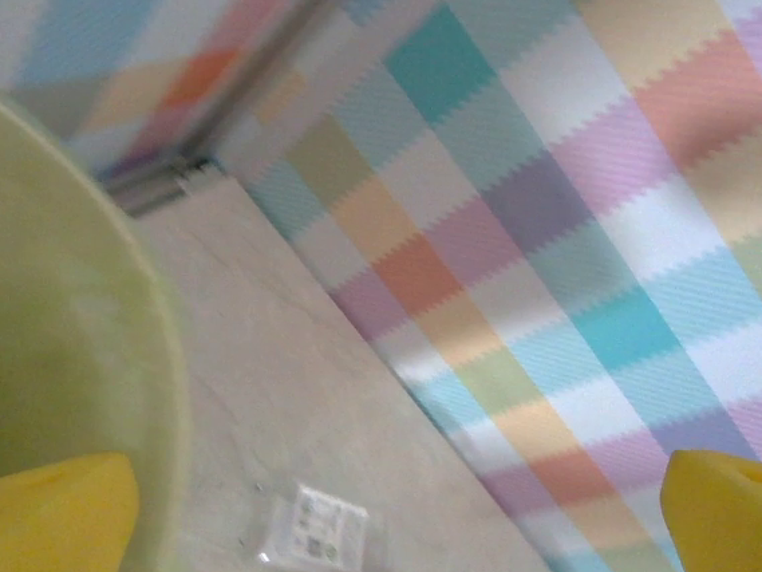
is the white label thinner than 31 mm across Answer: No.
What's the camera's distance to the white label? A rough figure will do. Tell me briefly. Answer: The depth is 493 mm.
